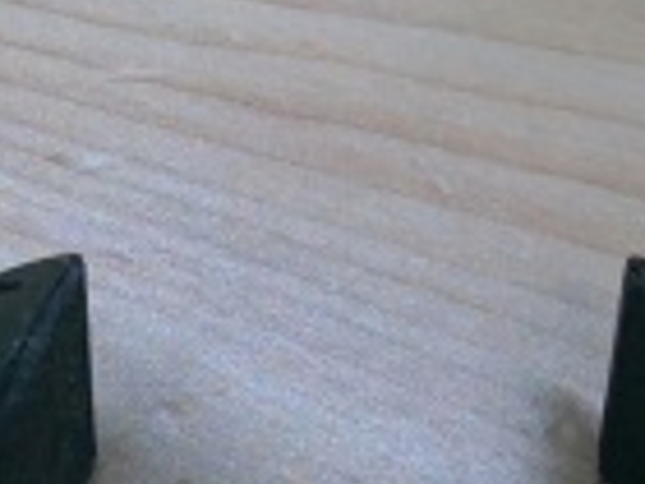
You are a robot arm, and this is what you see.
The image puts the point at (509,444) at a depth of 11 cm.
The camera sees the point at (403,251) at a depth of 12 cm.
Looking through the camera, the point at (186,278) is about 12 cm away.
The actual distance between the point at (605,237) and the point at (476,34) is close to 4 cm.
In the real scene, the point at (186,278) and the point at (628,205) are separated by 6 cm, point to point.
In camera coordinates, the point at (568,62) has a depth of 14 cm.
The camera sees the point at (605,237) at a depth of 12 cm.
